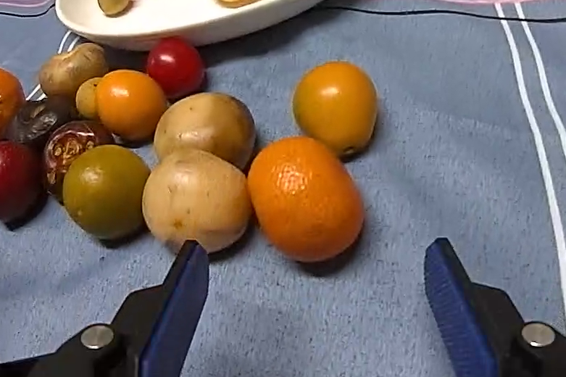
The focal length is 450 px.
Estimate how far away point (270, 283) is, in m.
0.15
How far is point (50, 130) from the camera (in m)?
0.20
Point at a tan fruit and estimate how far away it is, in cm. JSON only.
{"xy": [195, 199], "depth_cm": 14.8}
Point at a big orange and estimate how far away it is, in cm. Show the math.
Pixel: (307, 199)
Opposite edges: (270, 144), (337, 256)
Apparent size = √((337 - 270)² + (256 - 144)²) = 131 px
Physical size ≈ 4.4 cm
Distance from the camera = focal length · physical size / apparent size = 450 · 4.4 / 131 = 15.1 cm
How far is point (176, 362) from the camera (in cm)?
8.3
